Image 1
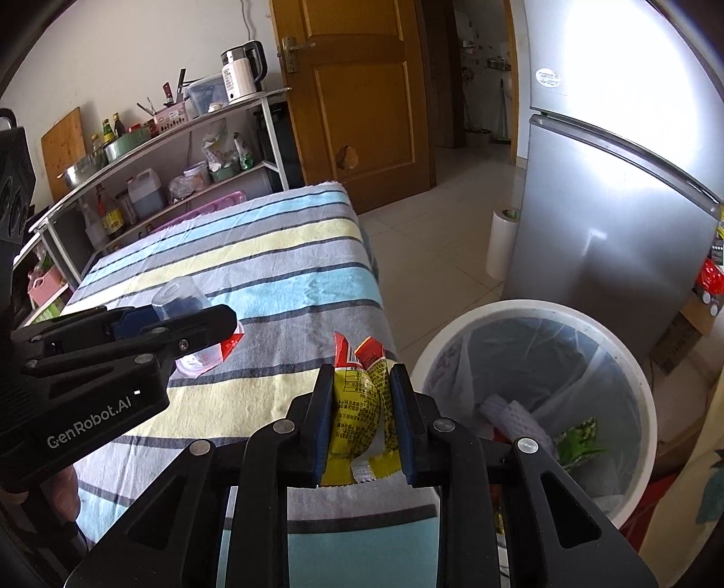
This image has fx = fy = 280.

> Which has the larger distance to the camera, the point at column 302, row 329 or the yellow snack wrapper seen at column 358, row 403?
The point at column 302, row 329
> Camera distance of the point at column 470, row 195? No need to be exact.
152 cm
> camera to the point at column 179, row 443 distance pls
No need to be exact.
14 cm
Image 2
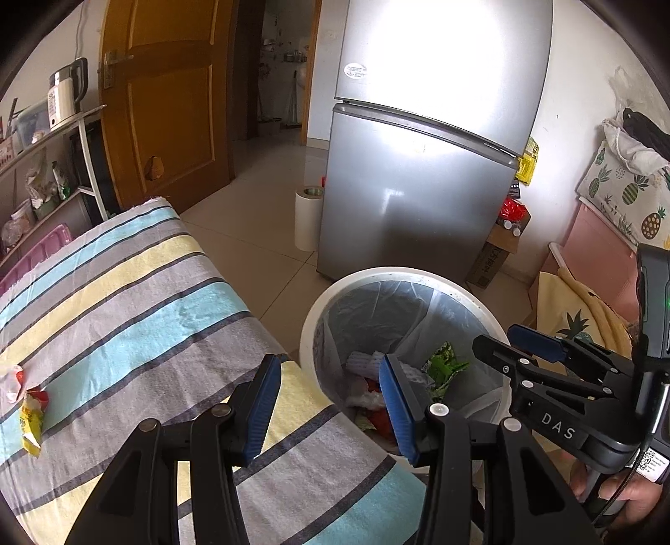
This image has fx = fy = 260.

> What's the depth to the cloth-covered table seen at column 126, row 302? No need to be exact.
19 cm
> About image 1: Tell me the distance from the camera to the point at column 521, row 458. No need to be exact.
6 cm
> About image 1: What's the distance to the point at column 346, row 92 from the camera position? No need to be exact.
101 cm
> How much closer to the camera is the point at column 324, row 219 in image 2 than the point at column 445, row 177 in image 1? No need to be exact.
100 cm
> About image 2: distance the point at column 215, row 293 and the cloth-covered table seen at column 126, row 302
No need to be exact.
10 cm
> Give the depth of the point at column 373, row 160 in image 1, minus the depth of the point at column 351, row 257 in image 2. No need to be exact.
47 cm
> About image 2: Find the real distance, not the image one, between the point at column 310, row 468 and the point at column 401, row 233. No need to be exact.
66 cm
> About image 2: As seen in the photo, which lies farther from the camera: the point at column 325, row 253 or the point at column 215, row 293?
The point at column 325, row 253
